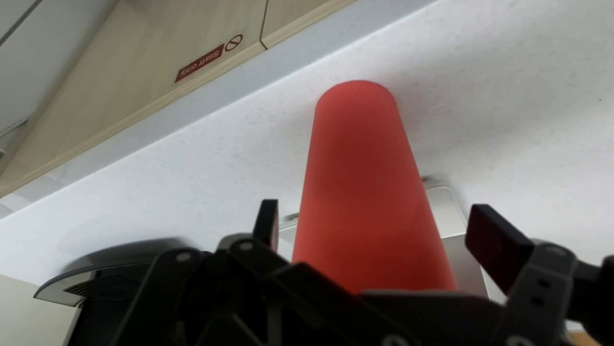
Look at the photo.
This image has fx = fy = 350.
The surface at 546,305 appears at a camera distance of 3.3 in.
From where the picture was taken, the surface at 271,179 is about 13.1 in away.
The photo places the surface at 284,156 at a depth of 12.0 in.
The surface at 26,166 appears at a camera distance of 20.9 in.
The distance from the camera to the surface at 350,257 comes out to 5.8 in.
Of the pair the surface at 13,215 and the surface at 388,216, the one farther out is the surface at 13,215.
